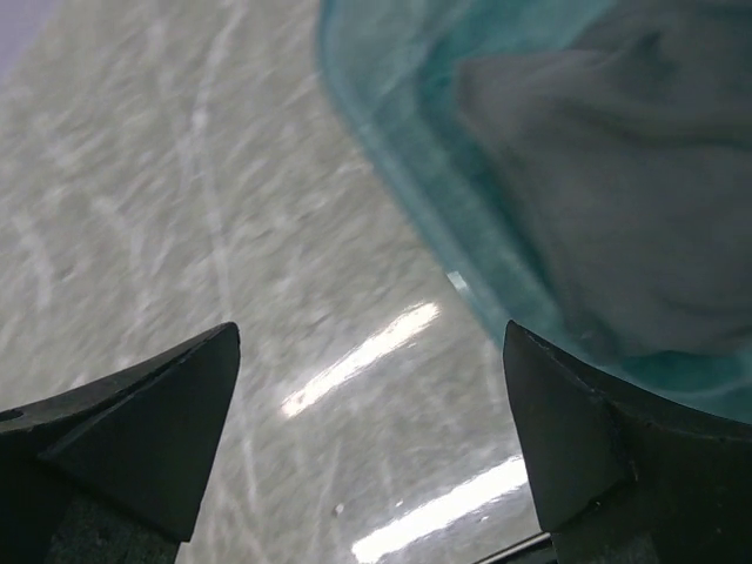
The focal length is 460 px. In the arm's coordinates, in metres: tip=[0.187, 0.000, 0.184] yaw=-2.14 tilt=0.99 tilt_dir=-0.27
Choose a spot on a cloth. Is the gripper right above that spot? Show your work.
Cloth: pixel (615, 135)
Where the gripper would land: (492, 318)
Offset right in the image ≈ 0.077 m
Offset up in the image ≈ 0.103 m
Image right, in the arm's axes = (cos(yaw), sin(yaw)) = (cos(-2.14), sin(-2.14)) = (-0.539, -0.842)
Image up, in the arm's axes = (-sin(yaw), cos(yaw)) = (0.842, -0.539)
Move = offset right · image right + offset up · image up = 0.077 · (-0.539, -0.842) + 0.103 · (0.842, -0.539) = (0.045, -0.120) m
New position = tip + move = (0.187, 0.000) + (0.045, -0.120) = (0.232, -0.120) m
Distance to move = √(0.045² + (-0.120)²) = 0.128 m
Lined up (within 0.02 m)? 0.128 ≥ 0.02, so no
